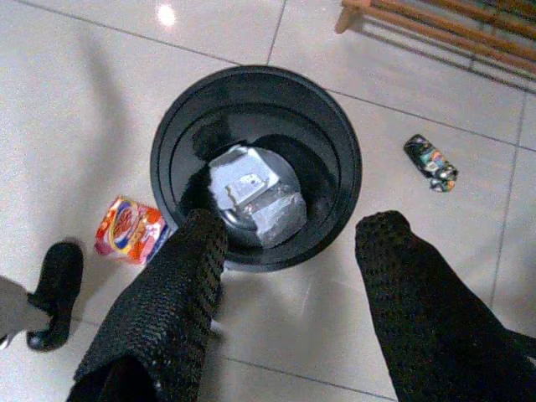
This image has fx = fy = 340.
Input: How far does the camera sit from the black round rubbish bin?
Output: 49.4 cm
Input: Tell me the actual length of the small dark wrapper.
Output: 12.7 cm
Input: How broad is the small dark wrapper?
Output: 5.3 cm
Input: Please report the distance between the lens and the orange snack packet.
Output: 59.4 cm
